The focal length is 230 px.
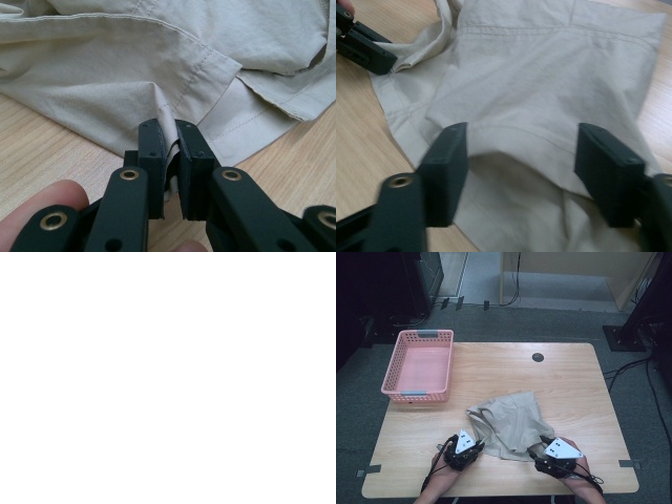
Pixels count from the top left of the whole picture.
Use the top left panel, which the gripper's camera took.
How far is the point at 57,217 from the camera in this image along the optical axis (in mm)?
52

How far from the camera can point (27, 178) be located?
0.10 metres

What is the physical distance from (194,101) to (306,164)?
0.220ft

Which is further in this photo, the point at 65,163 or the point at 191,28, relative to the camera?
the point at 191,28

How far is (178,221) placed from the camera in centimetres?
9.6

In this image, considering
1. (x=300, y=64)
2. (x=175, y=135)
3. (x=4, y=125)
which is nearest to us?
(x=175, y=135)

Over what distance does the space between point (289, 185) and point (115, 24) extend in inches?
4.41

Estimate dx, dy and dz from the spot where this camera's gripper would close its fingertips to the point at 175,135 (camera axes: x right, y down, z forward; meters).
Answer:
(0.004, -0.004, -0.026)

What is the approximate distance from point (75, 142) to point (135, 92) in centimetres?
3.9

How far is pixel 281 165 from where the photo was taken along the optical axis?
120 mm

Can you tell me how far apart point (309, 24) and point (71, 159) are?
0.16m

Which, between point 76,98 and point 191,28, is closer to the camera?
point 76,98

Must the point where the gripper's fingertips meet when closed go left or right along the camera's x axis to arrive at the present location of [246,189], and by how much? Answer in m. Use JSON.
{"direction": "right", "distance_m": 0.022}

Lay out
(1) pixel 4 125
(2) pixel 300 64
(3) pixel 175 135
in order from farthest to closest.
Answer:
(2) pixel 300 64 → (1) pixel 4 125 → (3) pixel 175 135

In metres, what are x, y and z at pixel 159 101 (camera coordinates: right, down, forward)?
(-0.004, -0.011, 0.098)

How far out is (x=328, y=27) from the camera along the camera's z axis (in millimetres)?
157

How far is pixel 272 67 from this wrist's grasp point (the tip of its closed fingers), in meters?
0.08

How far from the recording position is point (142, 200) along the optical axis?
0.189ft

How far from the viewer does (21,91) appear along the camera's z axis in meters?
0.10

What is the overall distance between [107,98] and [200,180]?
0.05 metres

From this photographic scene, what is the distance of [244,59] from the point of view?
0.13 metres

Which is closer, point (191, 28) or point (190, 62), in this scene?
point (190, 62)

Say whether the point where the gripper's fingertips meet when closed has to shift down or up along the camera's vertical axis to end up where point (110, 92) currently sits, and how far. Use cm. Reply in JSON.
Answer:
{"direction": "up", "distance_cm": 2.3}

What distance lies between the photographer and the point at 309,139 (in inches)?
5.14

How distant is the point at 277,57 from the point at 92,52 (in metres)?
0.10

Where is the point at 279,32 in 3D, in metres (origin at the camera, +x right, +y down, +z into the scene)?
(0.063, -0.052, 0.134)

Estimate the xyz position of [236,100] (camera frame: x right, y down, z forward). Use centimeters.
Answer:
(3.5, -1.3, 12.3)
